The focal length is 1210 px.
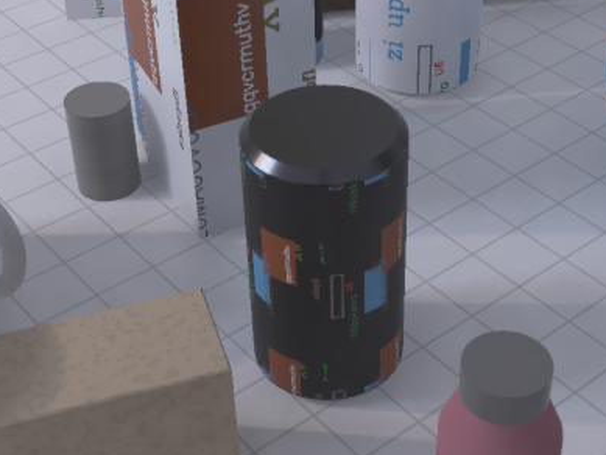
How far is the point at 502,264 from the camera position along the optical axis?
1.917ft

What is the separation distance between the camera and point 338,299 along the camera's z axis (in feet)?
1.569

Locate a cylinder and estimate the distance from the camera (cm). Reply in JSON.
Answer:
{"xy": [103, 141], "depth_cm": 60.8}

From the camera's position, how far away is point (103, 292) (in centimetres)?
57.7

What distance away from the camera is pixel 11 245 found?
51.7cm

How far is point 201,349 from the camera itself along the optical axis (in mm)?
437

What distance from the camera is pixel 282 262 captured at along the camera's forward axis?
0.472m

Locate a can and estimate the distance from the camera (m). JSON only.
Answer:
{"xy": [326, 239], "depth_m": 0.458}

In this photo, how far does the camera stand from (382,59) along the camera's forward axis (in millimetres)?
688

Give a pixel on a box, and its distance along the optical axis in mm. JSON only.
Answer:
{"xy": [98, 424], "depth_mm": 426}

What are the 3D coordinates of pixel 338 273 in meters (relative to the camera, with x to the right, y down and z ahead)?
(0.014, 0.018, 0.470)

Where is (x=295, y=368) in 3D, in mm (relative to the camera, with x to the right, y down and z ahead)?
(-3, 59, 506)

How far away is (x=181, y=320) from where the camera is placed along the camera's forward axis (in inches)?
17.68
